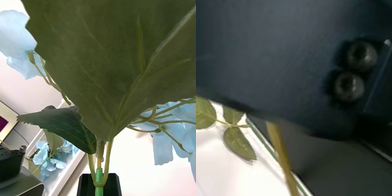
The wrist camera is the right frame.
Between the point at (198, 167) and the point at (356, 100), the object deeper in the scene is the point at (198, 167).
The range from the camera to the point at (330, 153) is 66mm.
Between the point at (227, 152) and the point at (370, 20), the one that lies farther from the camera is the point at (227, 152).
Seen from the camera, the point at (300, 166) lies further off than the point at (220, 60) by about 34mm.
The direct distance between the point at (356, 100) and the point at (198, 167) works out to 276mm.
